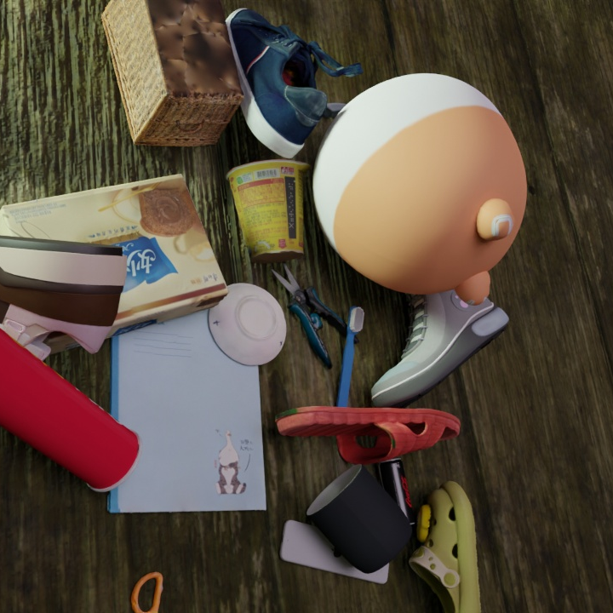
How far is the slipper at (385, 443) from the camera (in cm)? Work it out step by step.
Opposite edges: (277, 429), (459, 434)
Real size across the line of sight ~ 21.7 cm
Size in the image = sqrt((459 - 277)**2 + (434 - 429)**2) = 182 px
Focal length ~ 780 px
Depth = focal length * real size / size in the image = 780 * 21.7 / 182 = 93.0 cm
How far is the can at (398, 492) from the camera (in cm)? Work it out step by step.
Opposite edges: (395, 458), (414, 525)
Real size across the line of sight ~ 8.6 cm
Size in the image = sqrt((414 - 395)**2 + (525 - 458)**2) = 70 px
Depth = focal length * real size / size in the image = 780 * 8.6 / 70 = 95.8 cm
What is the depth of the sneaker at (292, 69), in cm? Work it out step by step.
Opposite edges: (234, 10), (360, 74)
Real size across the line of sight ~ 17.9 cm
Size in the image = sqrt((360 - 234)**2 + (74 - 10)**2) = 141 px
Depth = focal length * real size / size in the image = 780 * 17.9 / 141 = 99.0 cm
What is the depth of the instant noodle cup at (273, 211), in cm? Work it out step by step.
Opposite edges: (269, 159), (269, 262)
Real size across the line of sight ~ 12.8 cm
Size in the image = 262 - 159 = 103 px
Depth = focal length * real size / size in the image = 780 * 12.8 / 103 = 96.9 cm
